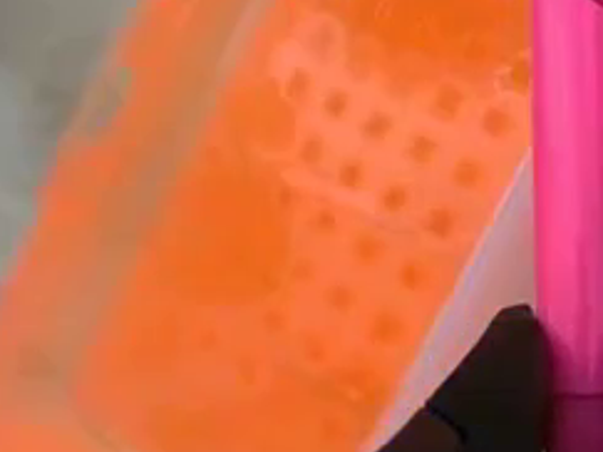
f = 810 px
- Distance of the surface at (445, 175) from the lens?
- 24.2 centimetres.
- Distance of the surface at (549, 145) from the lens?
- 9.1 centimetres.
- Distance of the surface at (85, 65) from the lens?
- 38.9 centimetres.
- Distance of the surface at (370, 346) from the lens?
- 24.8 centimetres.
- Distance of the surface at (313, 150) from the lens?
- 27.8 centimetres.
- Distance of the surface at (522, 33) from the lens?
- 23.5 centimetres.
